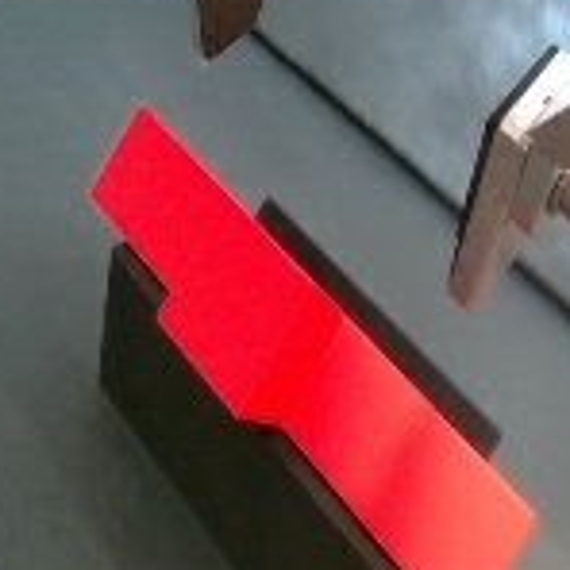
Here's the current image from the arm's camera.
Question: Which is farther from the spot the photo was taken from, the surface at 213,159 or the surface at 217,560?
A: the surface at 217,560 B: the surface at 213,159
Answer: B

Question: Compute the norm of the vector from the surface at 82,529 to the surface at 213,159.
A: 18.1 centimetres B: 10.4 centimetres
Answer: A

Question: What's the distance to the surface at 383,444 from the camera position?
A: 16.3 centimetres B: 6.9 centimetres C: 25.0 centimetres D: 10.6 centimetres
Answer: A

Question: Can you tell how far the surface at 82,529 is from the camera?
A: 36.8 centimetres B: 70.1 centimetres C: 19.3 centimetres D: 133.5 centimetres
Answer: C

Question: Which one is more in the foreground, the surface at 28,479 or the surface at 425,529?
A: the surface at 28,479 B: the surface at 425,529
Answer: B

